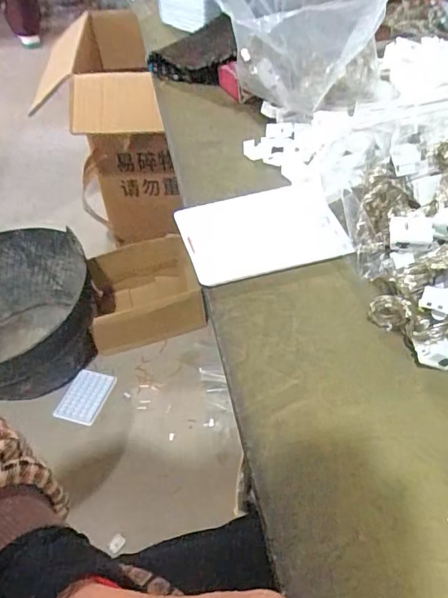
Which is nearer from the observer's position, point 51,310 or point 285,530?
point 285,530

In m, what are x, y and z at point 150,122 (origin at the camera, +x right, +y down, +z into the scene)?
(-0.142, -0.347, 0.988)

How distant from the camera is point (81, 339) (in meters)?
1.115

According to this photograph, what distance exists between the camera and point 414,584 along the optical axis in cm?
23.3

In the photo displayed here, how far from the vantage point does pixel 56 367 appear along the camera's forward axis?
1.098m

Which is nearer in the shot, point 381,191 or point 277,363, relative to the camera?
point 277,363

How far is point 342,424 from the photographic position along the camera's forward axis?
0.294m

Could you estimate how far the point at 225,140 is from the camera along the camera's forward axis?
0.516 meters

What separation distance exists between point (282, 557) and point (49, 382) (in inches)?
37.48

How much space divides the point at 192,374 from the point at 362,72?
2.644 feet

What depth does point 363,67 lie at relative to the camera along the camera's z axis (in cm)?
49.9

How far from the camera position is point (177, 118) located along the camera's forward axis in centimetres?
56.1

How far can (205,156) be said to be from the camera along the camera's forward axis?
51.4 cm

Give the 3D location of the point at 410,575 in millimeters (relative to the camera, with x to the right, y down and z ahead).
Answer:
(94, 139, 236)

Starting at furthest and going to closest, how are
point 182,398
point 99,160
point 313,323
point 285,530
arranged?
1. point 99,160
2. point 182,398
3. point 313,323
4. point 285,530

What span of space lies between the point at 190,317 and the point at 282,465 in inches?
35.60

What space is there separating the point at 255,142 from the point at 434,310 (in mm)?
285

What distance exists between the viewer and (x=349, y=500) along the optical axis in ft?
0.864

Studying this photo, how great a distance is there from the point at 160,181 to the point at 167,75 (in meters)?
0.649

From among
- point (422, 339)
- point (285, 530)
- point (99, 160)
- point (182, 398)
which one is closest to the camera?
point (285, 530)

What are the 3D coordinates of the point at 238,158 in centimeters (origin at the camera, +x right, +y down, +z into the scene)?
(1.6, -14.1, 49.7)

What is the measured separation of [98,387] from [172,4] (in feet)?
2.619

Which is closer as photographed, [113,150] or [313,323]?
[313,323]
